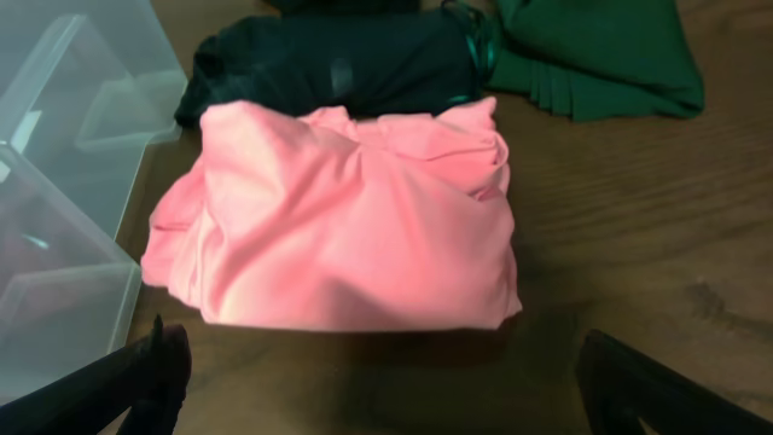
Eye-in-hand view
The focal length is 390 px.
Must the end effector translate rightward to align with the folded pink garment located at column 350, row 230? (yes/no)
Answer: no
Distance the end effector must still advance to draw level with the folded pink garment located at column 350, row 230? Use cm. Round it. Just the number.
Answer: 5
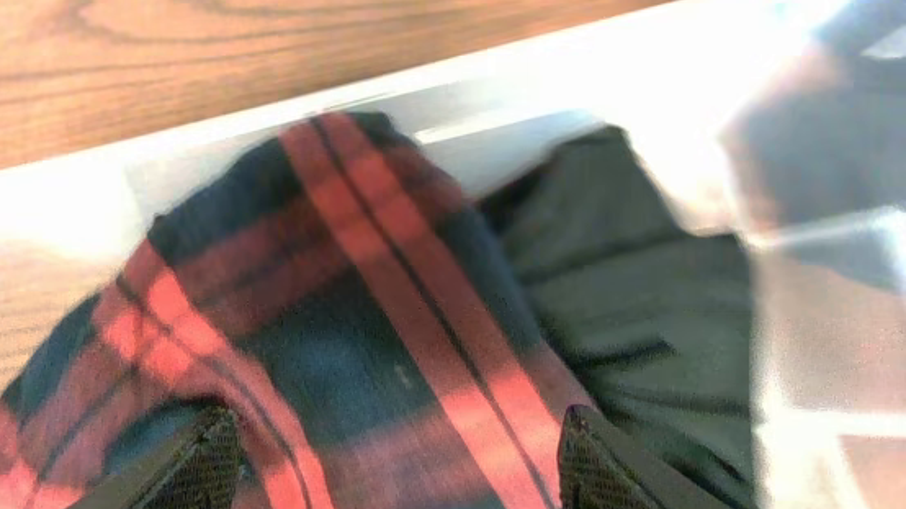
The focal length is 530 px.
Distance the end effector must still advance to draw level with the plaid garment located at column 383, row 328? Use cm. Round it. Just the number.
Answer: 8
